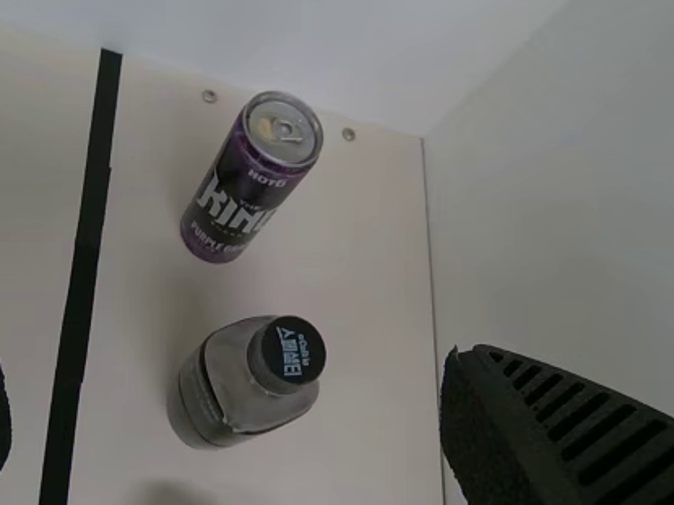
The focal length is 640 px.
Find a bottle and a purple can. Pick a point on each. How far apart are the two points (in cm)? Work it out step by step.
Bottle: at (249, 382), depth ≈ 34.9 cm
Purple can: at (275, 140), depth ≈ 39.5 cm
Offset in the image plane ≈ 14.6 cm
Depth offset = 39.5 − 34.9 = 4.6 cm
Straight-line distance = √(offset in the image plane² + depth offset²) = √(14.6² + 4.6²) = 15.3 cm
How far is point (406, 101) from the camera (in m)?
0.60
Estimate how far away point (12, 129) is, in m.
0.49
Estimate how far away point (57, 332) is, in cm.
45.9
